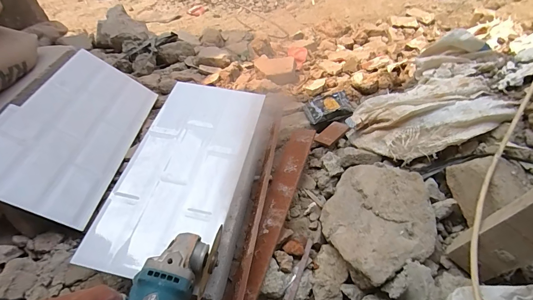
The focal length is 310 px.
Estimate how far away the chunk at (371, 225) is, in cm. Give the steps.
Endpoints: (375, 164), (375, 286)
Actual size ≈ 20.2 cm
Size in pixels = 286 - 164 = 122 px
Distance from the camera = focal length × actual size / size in pixels = 310 × 20.2 / 122 = 51.3 cm
